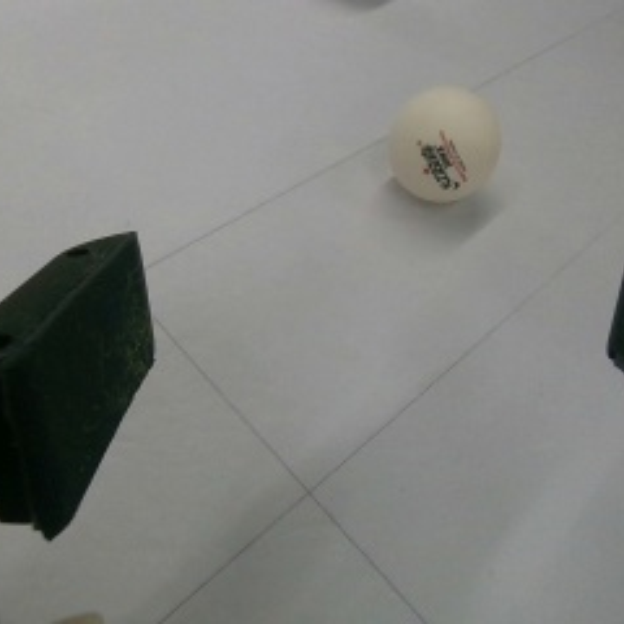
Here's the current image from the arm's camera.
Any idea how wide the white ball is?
Edge to edge, the white ball spans 4 cm.

